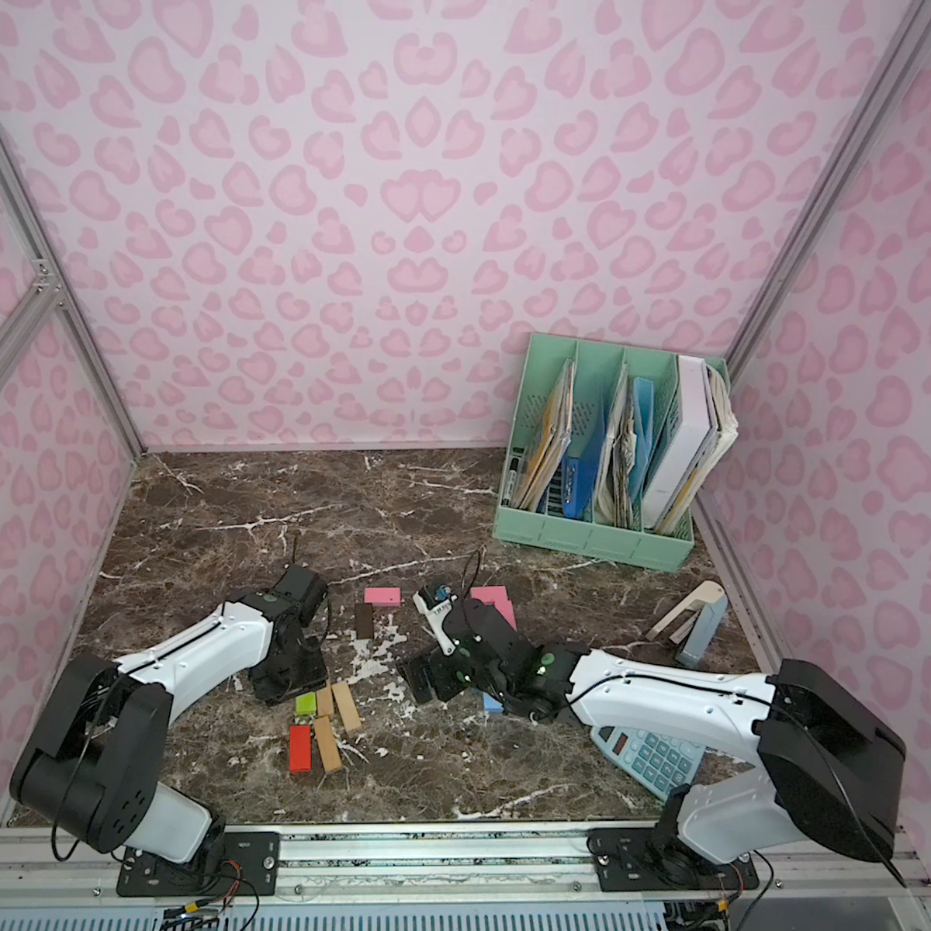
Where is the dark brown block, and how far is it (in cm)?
(365, 612), 97.4 cm
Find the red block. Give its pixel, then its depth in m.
(300, 738), 0.857 m
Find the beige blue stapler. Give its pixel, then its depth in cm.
(707, 601), 95.6 cm
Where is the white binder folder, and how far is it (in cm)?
(692, 432), 89.8 cm
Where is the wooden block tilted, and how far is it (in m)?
(348, 711), 0.872 m
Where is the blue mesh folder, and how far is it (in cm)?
(578, 471), 117.5 cm
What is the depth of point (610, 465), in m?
0.959
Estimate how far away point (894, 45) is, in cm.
73.4
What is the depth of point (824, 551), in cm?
91.8
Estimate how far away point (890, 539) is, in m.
0.799
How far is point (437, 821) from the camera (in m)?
0.786
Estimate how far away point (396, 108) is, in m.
0.809
